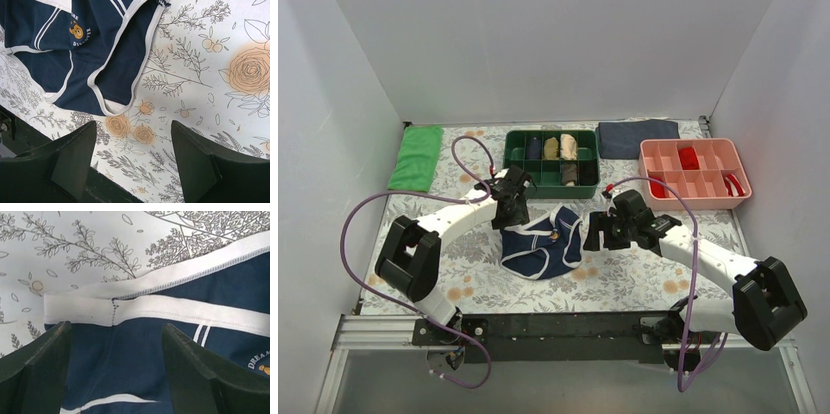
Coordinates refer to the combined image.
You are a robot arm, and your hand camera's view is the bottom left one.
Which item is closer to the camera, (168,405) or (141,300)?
(141,300)

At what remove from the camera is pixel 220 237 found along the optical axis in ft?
0.595

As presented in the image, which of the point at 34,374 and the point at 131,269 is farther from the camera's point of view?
the point at 131,269

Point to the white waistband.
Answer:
[179,309]

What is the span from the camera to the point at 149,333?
0.644ft

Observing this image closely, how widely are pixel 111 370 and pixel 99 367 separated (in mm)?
11

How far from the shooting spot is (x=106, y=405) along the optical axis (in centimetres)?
23.3

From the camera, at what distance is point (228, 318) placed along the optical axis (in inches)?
8.26

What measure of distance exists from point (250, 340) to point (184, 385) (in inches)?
4.78

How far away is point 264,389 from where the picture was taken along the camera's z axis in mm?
65

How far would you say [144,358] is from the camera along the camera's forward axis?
19.8 cm

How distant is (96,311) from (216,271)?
0.088 m

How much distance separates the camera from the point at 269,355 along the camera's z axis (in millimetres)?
197

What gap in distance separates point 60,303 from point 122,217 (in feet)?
0.221

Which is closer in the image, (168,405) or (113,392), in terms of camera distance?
(113,392)

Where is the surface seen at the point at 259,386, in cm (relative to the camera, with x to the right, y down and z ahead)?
(3.1, 1.8, 7.0)

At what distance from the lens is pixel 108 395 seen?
0.205m

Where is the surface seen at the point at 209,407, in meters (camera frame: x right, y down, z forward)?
(0.020, 0.025, 0.076)
